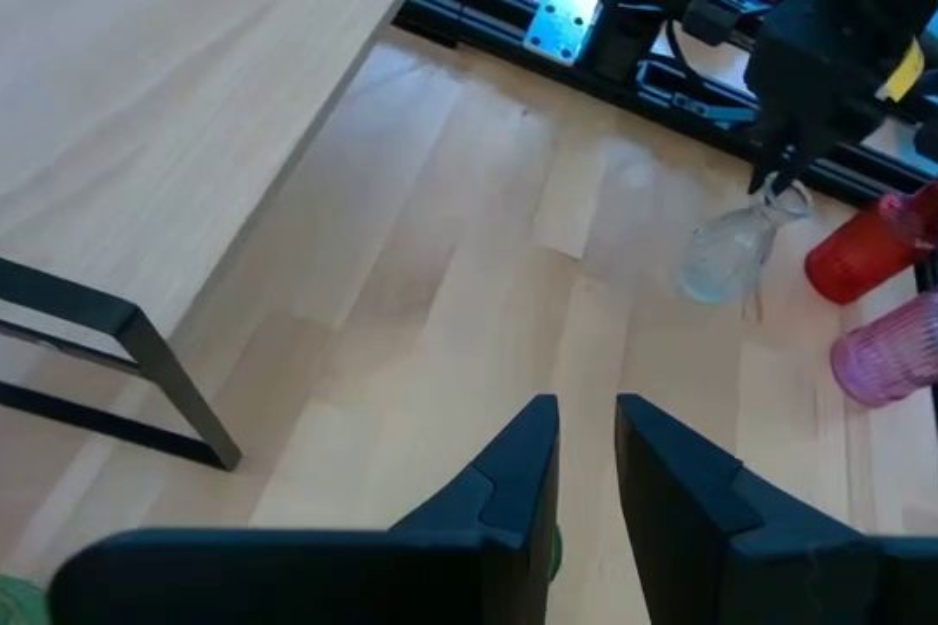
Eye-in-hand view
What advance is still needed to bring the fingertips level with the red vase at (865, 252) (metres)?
0.349 m.

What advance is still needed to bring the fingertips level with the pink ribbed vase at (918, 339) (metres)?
0.275 m.

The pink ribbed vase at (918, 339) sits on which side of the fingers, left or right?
Right.

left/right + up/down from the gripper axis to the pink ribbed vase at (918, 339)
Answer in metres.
0.266 m right / 0.095 m down.

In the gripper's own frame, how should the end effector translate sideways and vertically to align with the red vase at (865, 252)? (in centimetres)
26.0 cm right / 4.9 cm down.

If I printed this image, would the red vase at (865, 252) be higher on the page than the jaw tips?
Yes.

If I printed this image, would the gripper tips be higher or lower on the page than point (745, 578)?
Higher.

